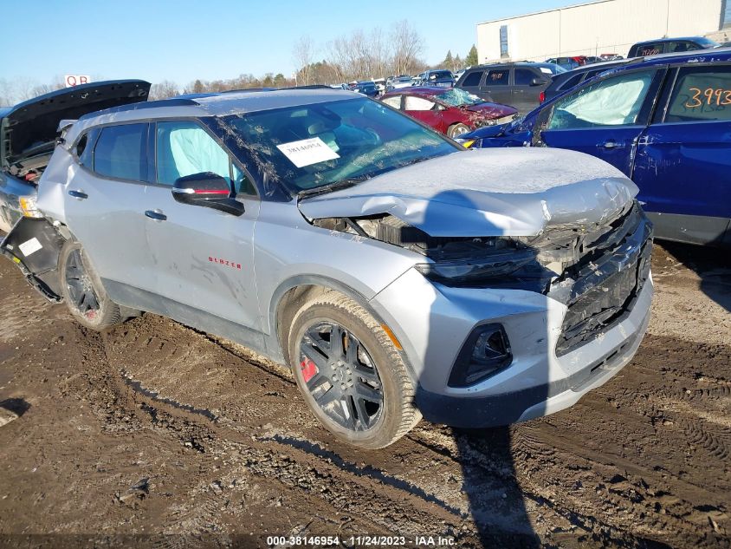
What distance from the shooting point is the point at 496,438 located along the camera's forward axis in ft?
9.33

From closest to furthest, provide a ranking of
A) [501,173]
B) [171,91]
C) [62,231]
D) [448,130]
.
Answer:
[501,173] < [62,231] < [448,130] < [171,91]

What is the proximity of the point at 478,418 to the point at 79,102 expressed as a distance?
566 centimetres

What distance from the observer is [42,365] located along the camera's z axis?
174 inches

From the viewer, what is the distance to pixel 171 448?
10.2ft

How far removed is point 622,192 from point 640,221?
0.36 m

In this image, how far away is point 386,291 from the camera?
2422mm

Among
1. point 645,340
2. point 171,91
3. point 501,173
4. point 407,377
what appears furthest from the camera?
point 171,91

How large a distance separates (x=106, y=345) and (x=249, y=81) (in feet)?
184

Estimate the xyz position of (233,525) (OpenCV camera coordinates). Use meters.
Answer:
(-0.61, 1.15, 2.49)

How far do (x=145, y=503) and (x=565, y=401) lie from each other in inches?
82.4

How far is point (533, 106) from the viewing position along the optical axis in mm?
15855

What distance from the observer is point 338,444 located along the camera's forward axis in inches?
117

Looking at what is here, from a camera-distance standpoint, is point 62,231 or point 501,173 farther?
point 62,231

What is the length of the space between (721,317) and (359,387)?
283 cm

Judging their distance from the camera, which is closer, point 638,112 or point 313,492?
point 313,492

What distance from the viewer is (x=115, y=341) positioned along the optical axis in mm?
4685

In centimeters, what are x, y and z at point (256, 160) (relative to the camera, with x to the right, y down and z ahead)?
(-61, -63, 304)

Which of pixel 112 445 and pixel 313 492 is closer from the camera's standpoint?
pixel 313 492

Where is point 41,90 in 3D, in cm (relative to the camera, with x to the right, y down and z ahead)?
(-1528, -865, 2562)

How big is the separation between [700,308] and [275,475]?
3317 millimetres

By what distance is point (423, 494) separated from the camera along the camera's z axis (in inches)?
100

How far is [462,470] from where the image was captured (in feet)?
8.71
